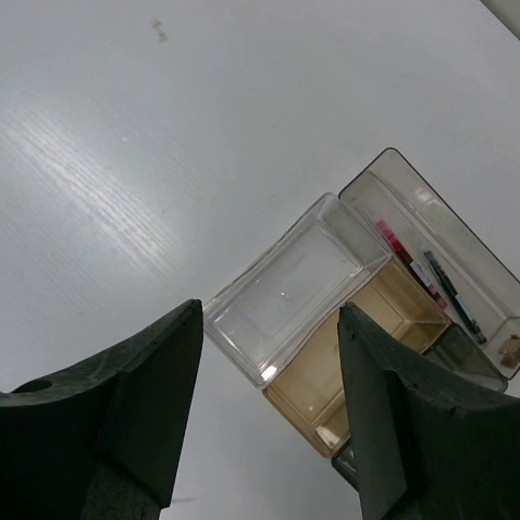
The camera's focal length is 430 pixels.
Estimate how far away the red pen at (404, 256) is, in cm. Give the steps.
Real size ≈ 11.5 cm
Endpoints: (376, 218), (444, 308)
Apparent size = √((444 − 376)² + (308 − 218)²) = 113 px
Distance = focal length × real size / apparent size = 430 × 11.5 / 113 = 43.8 cm
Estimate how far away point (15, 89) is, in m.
0.399
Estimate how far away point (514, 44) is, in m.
0.502
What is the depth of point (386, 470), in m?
0.077
